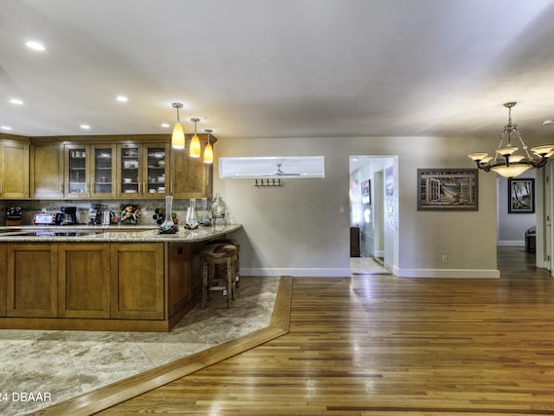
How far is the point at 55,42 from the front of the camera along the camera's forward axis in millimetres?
1981

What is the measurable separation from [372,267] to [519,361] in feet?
10.7

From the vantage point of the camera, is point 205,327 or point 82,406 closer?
point 82,406

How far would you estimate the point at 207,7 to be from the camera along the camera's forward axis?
1.63m

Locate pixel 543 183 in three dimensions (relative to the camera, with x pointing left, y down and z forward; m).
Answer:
(-5.17, -0.47, 5.01)

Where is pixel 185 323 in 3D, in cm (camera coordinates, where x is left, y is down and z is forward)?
(96, 122, 282)

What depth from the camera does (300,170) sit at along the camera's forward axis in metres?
4.87

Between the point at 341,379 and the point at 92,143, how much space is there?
5.10 meters

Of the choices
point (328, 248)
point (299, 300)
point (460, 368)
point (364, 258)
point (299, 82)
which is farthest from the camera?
point (364, 258)

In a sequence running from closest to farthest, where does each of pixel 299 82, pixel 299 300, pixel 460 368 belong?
pixel 460 368
pixel 299 82
pixel 299 300

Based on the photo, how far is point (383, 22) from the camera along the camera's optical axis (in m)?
1.73

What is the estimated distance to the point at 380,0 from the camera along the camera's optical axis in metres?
1.54

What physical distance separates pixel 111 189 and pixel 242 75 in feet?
11.4

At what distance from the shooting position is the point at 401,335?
2.53 meters

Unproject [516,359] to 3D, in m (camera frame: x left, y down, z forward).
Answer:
(-1.95, 1.23, 2.10)

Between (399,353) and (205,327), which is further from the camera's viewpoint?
(205,327)

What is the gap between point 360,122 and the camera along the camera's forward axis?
381 centimetres

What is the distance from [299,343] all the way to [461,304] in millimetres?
2321

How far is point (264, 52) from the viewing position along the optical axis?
2086 millimetres

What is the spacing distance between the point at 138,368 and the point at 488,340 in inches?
119

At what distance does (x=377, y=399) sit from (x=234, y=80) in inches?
110

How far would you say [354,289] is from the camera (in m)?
3.94

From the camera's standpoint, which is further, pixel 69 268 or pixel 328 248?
pixel 328 248
